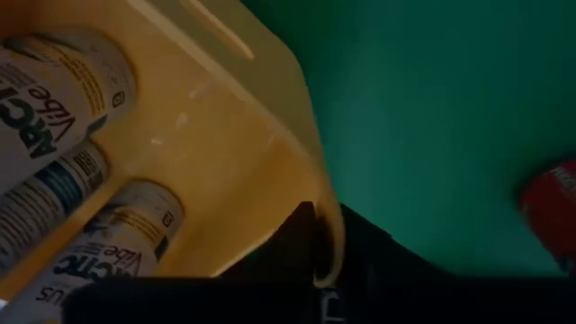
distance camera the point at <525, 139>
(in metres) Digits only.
0.176
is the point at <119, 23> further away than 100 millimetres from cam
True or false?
true
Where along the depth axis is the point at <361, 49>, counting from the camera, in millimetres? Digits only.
159
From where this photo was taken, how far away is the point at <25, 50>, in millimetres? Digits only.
133
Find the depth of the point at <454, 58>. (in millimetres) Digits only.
156
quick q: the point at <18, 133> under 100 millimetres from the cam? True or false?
false
